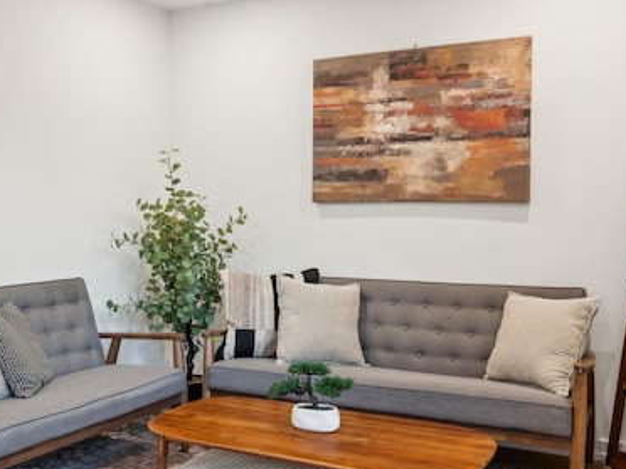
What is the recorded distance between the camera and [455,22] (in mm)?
3829

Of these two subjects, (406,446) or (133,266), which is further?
(133,266)

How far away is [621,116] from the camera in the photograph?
345cm

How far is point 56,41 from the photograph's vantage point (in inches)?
152

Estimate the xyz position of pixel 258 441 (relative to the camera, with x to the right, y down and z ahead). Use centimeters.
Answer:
(-20, 76, 238)

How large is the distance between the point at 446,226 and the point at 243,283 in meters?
1.23

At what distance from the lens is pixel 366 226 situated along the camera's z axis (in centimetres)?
408

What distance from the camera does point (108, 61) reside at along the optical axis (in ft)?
13.9

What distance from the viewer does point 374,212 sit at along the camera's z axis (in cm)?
406

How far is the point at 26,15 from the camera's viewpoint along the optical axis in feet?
12.0

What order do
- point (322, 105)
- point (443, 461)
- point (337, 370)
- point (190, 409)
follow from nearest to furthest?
1. point (443, 461)
2. point (190, 409)
3. point (337, 370)
4. point (322, 105)

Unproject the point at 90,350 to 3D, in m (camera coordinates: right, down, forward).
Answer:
(-1.26, 0.66, 3.68)

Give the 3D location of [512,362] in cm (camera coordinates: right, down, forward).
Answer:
(95, 61, 314)

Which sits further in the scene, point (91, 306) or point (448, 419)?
point (91, 306)

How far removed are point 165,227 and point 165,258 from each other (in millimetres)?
202

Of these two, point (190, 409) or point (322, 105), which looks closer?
point (190, 409)

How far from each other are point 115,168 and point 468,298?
238cm

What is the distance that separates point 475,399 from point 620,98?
1.75m

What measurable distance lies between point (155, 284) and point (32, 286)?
96 centimetres

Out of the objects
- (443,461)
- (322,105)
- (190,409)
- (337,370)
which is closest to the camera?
(443,461)

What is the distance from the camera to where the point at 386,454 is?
2.23 m

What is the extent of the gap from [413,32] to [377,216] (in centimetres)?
111

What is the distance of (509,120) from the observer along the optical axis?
3650mm
